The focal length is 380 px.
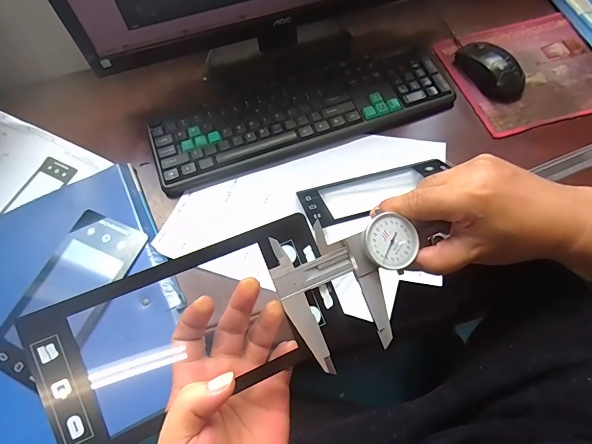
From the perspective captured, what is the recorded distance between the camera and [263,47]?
24.35 inches

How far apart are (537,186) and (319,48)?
0.441 m

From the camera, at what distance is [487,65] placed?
0.553 meters

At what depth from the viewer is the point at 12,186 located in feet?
1.685

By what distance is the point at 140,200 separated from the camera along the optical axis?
19.66 inches

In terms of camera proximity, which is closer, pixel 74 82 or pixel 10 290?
pixel 10 290

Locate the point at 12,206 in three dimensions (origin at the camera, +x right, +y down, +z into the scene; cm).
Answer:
(-37.3, -2.1, 50.3)

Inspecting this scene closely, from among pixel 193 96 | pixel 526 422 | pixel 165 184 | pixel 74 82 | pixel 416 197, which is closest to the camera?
pixel 416 197

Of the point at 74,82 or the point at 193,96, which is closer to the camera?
the point at 193,96

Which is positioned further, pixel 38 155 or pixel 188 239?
pixel 38 155

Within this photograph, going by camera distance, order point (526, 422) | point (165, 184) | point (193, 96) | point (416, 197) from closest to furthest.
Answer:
point (416, 197), point (526, 422), point (165, 184), point (193, 96)

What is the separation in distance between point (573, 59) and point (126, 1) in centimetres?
64.9

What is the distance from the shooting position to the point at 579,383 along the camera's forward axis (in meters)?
0.465

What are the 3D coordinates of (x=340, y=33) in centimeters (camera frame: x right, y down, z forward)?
(7.3, -31.1, 62.9)

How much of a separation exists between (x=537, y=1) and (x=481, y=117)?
12.55 inches

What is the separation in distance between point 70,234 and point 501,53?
63.9cm

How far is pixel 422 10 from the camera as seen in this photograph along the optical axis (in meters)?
0.663

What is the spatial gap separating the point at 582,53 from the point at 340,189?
0.452 metres

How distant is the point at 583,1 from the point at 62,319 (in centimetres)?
82.5

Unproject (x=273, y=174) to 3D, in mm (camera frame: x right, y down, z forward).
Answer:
(-31, -64, 519)

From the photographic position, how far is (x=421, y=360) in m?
0.957

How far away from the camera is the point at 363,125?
54.1 cm

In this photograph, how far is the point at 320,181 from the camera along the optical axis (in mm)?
512
